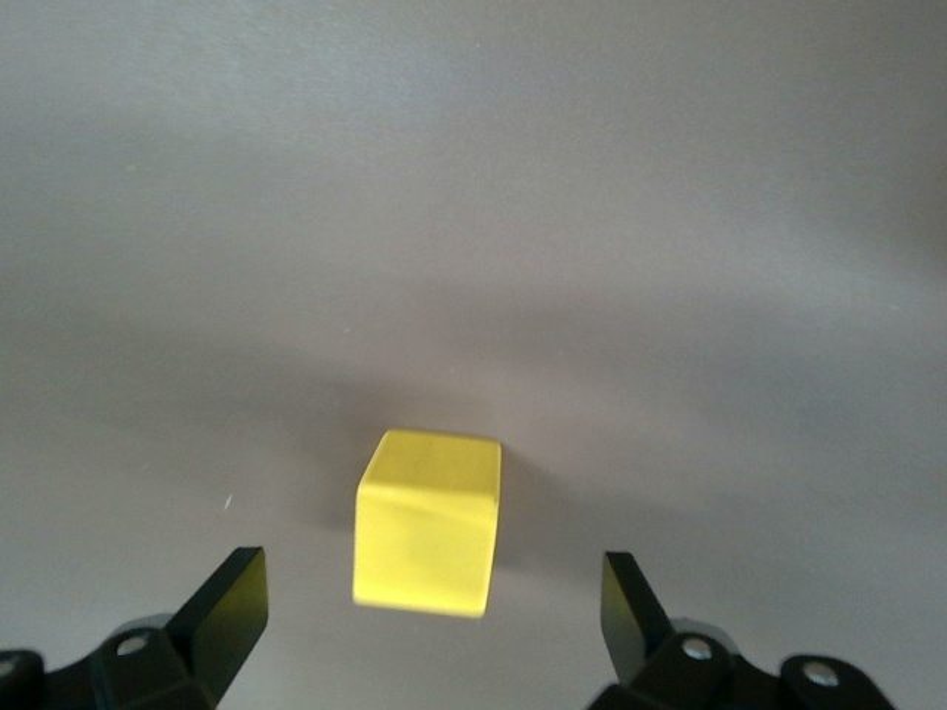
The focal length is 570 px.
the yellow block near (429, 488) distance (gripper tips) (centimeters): 4
